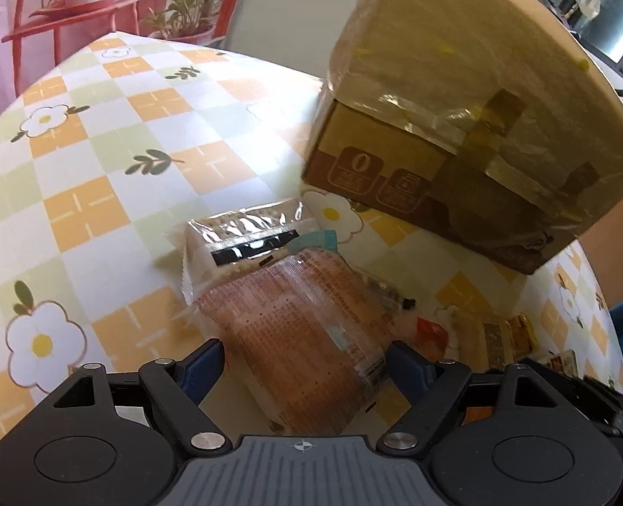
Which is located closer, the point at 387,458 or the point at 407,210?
the point at 387,458

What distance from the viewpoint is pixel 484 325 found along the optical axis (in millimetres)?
222

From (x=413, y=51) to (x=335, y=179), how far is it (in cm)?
12.5

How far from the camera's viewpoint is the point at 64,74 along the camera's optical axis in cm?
26.6

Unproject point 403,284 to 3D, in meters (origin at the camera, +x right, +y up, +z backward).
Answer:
(0.074, -0.025, -0.253)

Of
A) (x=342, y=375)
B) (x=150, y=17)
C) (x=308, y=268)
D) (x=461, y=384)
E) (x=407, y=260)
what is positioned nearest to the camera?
(x=461, y=384)

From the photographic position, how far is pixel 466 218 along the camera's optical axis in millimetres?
272

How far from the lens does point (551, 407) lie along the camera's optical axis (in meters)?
0.064

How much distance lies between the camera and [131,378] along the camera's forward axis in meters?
0.084

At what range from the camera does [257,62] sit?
406mm

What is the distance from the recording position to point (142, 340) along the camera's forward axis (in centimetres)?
16.1

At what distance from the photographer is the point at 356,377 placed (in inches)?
5.36

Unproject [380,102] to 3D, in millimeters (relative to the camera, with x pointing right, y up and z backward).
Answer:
(48, 105, -206)

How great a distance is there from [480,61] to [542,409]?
0.663ft

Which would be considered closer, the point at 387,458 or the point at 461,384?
the point at 387,458

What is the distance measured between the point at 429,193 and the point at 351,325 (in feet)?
0.537

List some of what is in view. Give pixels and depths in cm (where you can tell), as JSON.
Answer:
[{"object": "clear-wrapped pale packet", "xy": [240, 243]}, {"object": "long orange-brown snack packet", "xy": [306, 335], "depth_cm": 14.2}, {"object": "taped cardboard box", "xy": [463, 117], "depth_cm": 20.1}, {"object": "counter", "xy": [92, 156], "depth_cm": 21.7}]

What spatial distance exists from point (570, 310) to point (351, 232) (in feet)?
1.112
